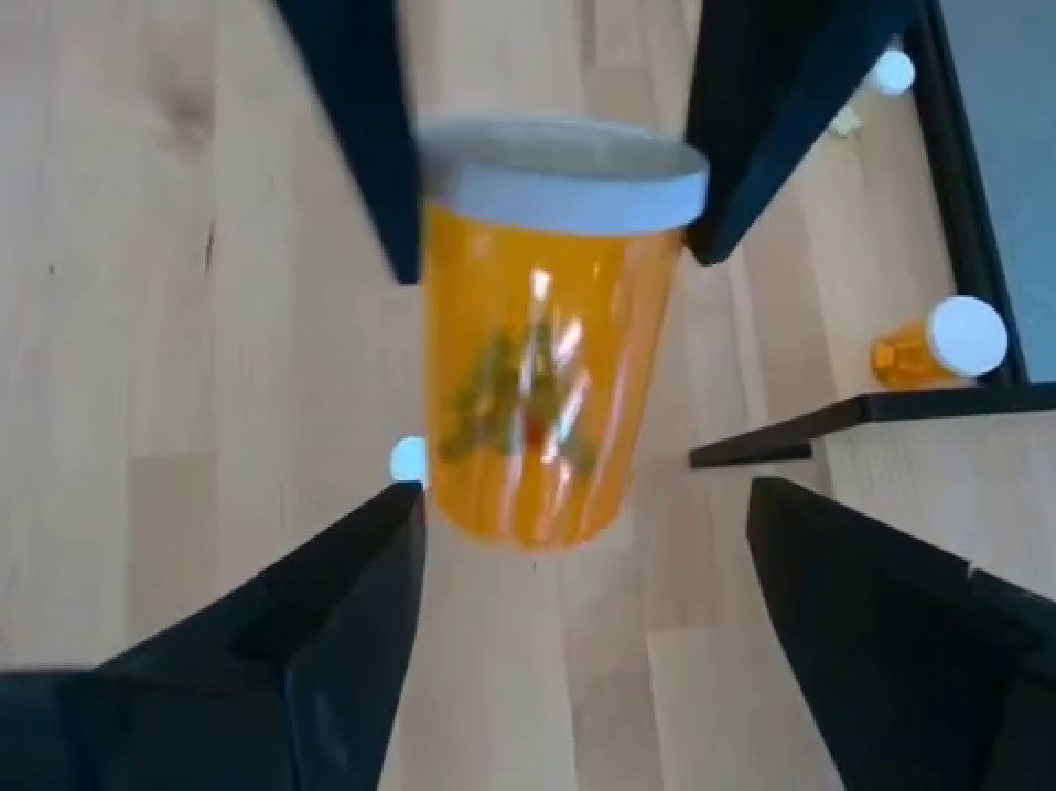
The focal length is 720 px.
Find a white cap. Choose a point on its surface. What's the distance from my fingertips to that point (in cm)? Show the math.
Where the fingertips would meet: pixel (590, 516), depth ≈ 10.9 cm
White cap: pixel (966, 329), depth ≈ 39.4 cm
Ahead = object depth − fingertip depth = 39.4 − 10.9 = 28.5 cm
Right of the fingertips ≈ 23.7 cm
Down from the fingertips ≈ -5.5 cm
Distance = √(ahead² + right² + down²) = √(28.5² + 23.7² + (-5.5)²) = 37.5 cm
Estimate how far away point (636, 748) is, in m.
0.393
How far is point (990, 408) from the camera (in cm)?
26.8
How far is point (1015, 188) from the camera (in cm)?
57.4
